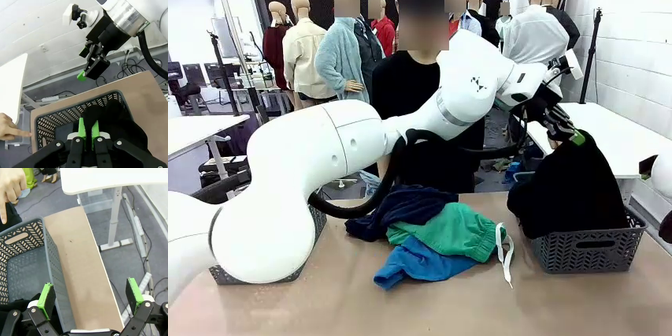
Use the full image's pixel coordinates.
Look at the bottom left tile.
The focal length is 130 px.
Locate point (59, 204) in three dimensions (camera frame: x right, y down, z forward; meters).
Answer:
(-0.354, -0.664, 1.706)

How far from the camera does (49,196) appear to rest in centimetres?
181.2

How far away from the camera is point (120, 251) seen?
131.4 centimetres

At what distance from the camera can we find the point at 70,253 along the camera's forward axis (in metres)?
0.39

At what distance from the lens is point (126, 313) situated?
102.5 centimetres

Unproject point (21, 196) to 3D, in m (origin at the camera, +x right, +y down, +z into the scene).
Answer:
(-1.106, -0.981, 1.922)

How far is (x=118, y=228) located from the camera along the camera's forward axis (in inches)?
56.69

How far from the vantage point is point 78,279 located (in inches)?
13.77

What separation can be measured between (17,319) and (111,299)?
27.7 centimetres

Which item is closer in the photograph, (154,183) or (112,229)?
(154,183)

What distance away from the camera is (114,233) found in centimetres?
110.5

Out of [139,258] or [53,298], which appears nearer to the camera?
[53,298]

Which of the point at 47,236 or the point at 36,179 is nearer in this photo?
the point at 47,236

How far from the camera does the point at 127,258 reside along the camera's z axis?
50.19 inches

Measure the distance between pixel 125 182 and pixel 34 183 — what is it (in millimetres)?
2048

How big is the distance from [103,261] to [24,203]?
62.23 inches

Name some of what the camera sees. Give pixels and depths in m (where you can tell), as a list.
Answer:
- white side table [114, 176]: 0.533 m
- basket wall [53, 263]

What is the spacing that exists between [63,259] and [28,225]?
5.67 inches
